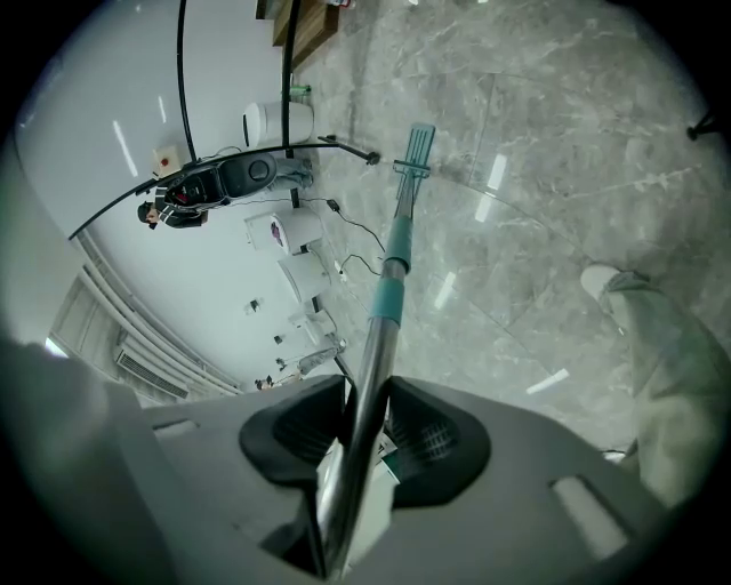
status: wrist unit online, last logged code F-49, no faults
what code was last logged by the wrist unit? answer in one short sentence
the last logged code was F-49.
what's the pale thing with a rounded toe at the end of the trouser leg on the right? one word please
shoe
which one is more distant the bare metal pole at (363,393) or the spot at pixel (472,362)
spot at pixel (472,362)
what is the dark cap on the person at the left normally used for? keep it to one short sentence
it's worn on the head, often to keep the sun off.
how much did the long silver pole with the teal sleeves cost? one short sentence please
i can't tell its price from the photo.
How far does the camera sit from the spot at pixel (251,341)? Report lengths in centimetres. Digits only.
282
